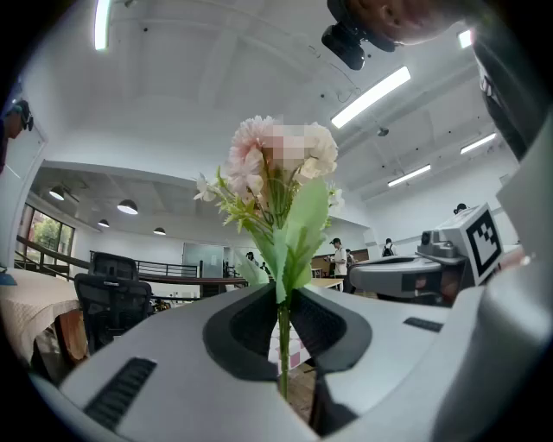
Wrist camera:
- Locate any blooms with one point. It may not be in the frame, in which case answer "can't see it".
- <276, 154>
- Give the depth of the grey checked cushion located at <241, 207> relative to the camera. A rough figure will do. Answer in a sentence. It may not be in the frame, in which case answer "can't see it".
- can't see it
- Need depth of the spot at pixel <351, 149> from the camera. A rough figure will do. Answer in a sentence.
- The distance between the camera and the spot at pixel <351, 149> comes out to 2.7 m.
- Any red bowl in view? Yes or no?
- No
